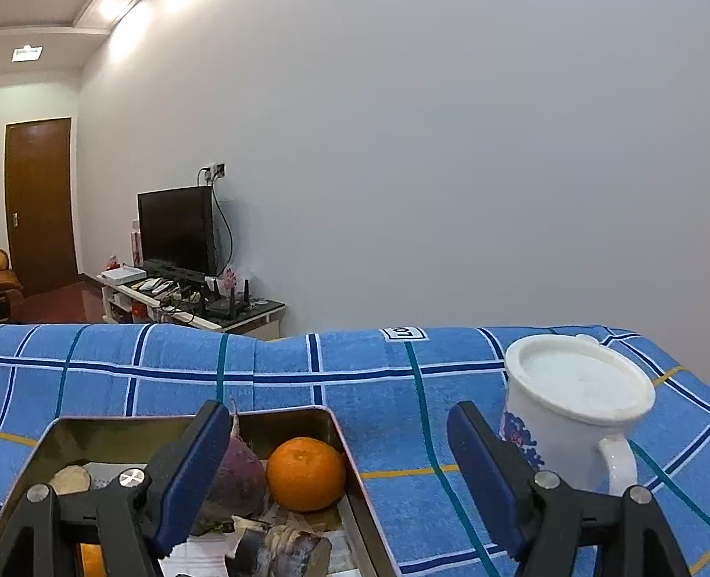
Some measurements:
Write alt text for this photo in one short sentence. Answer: A two-fingered gripper hovers over a blue checked cloth holding a metal tray of produce and a white lidded mug.
How long would a straight line from the shallow pink metal tin @ (373, 527) to the round orange @ (304, 473) be? Answer in a sentence. Answer: The vector from the shallow pink metal tin @ (373, 527) to the round orange @ (304, 473) has a length of 2.3 in.
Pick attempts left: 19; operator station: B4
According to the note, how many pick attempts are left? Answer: 19 pick attempts
What's the camera's distance to point (203, 217)? Tell me briefly. Answer: The camera's distance to point (203, 217) comes out to 62.9 in.
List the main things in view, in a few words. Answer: Gripper, tray, orange, mug, checked cloth, screen, door
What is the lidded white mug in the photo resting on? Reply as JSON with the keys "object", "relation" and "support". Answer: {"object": "lidded white mug", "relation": "on", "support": "blue checked cloth"}
How far off is point (265, 541) from point (247, 555)? Tell me briefly. Answer: As the crow flies, point (247, 555) to point (265, 541) is 0.4 in.
